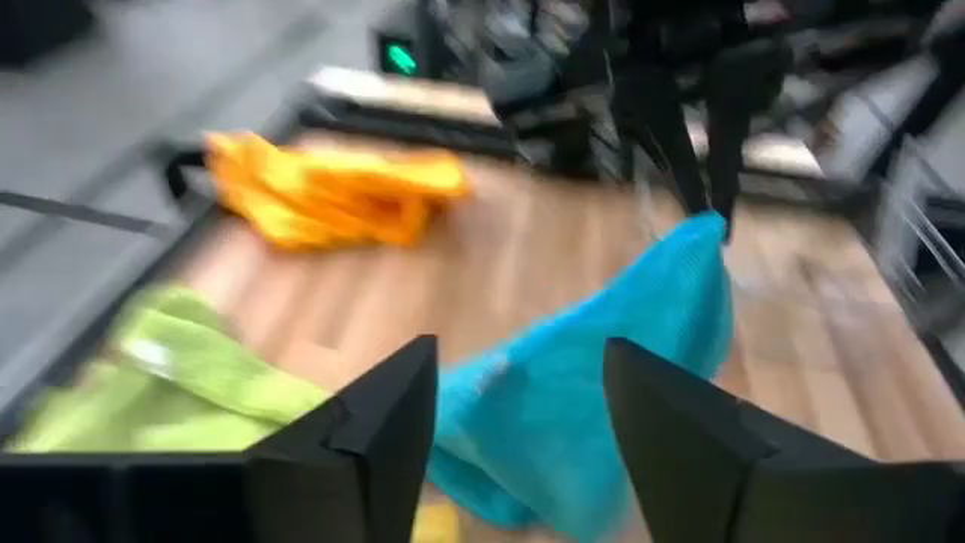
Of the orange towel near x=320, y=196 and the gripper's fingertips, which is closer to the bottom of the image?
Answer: The gripper's fingertips are closer to the bottom edge than the orange towel near x=320, y=196.
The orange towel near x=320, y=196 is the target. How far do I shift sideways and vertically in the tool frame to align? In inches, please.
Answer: You'd move 6.9 inches to the left and 1.4 inches down.
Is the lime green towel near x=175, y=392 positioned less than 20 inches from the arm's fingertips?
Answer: Yes.
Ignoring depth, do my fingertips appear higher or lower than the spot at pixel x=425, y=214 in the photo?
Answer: In the photo, the fingertips appear lower than the spot at pixel x=425, y=214.
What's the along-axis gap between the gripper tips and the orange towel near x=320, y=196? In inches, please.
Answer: It's 15.2 inches.
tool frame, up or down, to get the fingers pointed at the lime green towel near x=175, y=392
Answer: Move down.
